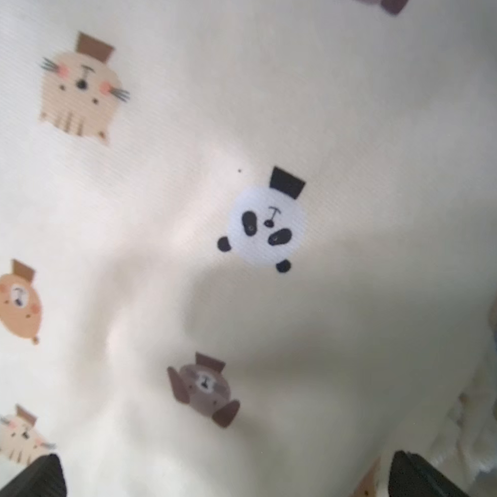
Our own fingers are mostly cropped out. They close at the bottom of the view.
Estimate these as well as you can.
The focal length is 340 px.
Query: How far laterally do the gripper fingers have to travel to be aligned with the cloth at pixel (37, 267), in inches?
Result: 2.8 inches left
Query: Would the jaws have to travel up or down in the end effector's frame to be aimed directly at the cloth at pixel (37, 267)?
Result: up
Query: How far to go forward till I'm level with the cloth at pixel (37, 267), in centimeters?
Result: 6.0 centimeters
